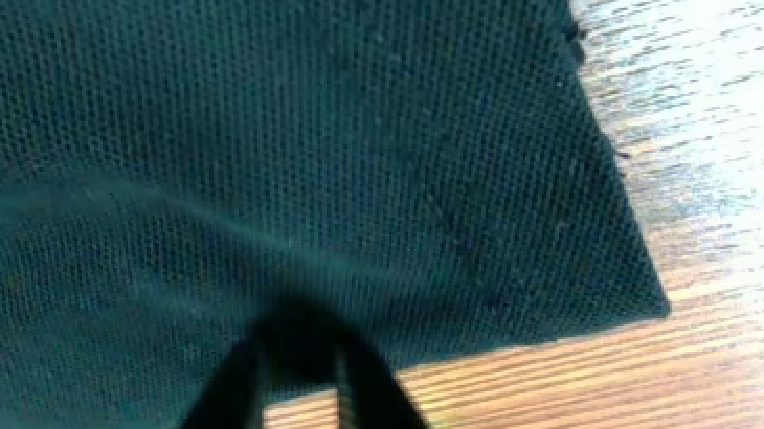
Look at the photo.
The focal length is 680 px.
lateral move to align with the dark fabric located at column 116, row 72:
Left 1.9 cm.
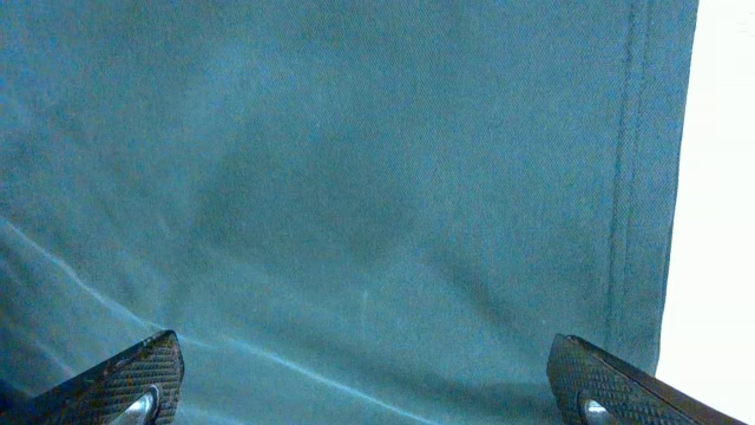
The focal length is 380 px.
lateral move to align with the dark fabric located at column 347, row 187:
Left 1.2 cm.
